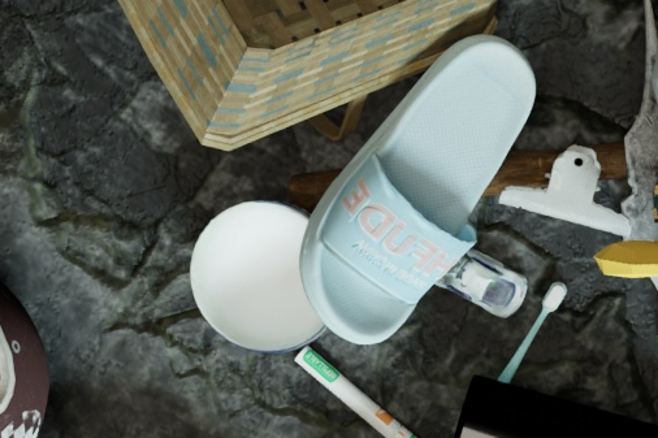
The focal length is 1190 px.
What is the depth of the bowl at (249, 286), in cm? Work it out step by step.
Edges: (258, 201), (258, 352)
Physical size across the line of sight ~ 11.8 cm
Size in pixels = 352 - 201 = 151 px
Distance = focal length * physical size / size in pixels = 1190 * 11.8 / 151 = 93.0 cm
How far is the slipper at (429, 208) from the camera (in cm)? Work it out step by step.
Edges: (528, 66), (318, 317)
Physical size across the line of sight ~ 23.5 cm
Size in pixels = sqrt((528 - 318)**2 + (317 - 66)**2) = 327 px
Distance = focal length * physical size / size in pixels = 1190 * 23.5 / 327 = 85.5 cm
